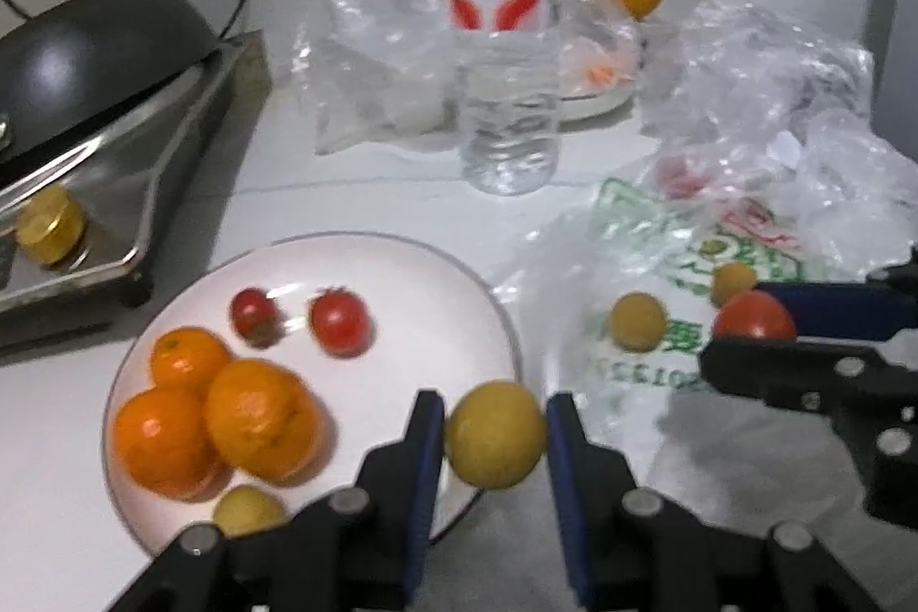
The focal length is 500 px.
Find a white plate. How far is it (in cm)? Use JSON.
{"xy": [406, 255], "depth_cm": 23.3}
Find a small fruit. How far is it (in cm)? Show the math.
Pixel: (495, 436)
Endpoints: (495, 380), (495, 490)
Span in pixels = 490 - 380 = 110 px
Physical span: about 2.6 cm
Depth = focal length * physical span / span in pixels = 500 * 2.6 / 110 = 11.8 cm
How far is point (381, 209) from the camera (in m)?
0.319
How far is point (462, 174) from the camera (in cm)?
34.9
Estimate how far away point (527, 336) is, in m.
0.223
